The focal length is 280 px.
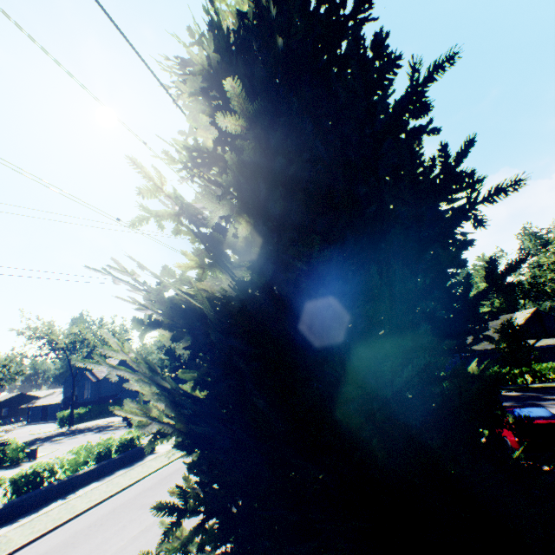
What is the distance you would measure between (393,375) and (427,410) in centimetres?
44

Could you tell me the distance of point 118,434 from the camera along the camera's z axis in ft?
105

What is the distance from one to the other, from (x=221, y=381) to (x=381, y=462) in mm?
1031

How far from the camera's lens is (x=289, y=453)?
1.37m

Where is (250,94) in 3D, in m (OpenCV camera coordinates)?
(-0.21, -1.38, 2.09)

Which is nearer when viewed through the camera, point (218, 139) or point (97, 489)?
point (218, 139)

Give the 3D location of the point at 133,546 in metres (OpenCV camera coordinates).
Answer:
(-5.06, 9.45, 9.73)

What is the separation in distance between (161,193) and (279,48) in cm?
175

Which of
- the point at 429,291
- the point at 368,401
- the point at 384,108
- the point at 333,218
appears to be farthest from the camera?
the point at 333,218

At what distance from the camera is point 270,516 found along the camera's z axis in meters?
1.95

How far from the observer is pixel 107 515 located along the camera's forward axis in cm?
1236

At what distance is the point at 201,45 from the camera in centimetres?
266

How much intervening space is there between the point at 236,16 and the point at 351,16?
1236mm

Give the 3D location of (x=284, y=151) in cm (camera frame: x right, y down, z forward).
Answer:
(4, -76, 167)

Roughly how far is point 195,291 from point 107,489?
19321 millimetres

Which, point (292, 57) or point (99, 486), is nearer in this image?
point (292, 57)

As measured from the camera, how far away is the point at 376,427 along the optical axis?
4.25ft

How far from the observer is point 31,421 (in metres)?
59.7

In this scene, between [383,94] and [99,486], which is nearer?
[383,94]

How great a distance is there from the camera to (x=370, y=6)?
2275 millimetres

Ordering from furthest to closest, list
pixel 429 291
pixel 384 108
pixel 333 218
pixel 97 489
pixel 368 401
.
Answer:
pixel 97 489
pixel 333 218
pixel 384 108
pixel 429 291
pixel 368 401

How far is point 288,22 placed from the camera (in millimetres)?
2092

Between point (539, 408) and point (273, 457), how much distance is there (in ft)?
44.8
